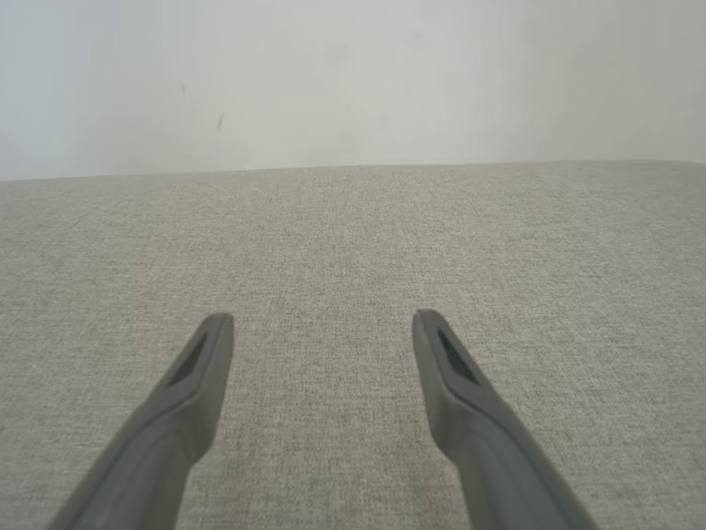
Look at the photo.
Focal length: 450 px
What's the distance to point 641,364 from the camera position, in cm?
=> Looks like 16.4 centimeters.
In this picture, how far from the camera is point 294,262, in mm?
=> Looks like 219 millimeters.
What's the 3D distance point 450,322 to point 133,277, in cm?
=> Just about 14.7 centimeters.
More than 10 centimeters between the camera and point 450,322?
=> Yep
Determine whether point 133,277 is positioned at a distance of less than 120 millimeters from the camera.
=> Nope
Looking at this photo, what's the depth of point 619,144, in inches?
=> 20.9 inches from the camera.
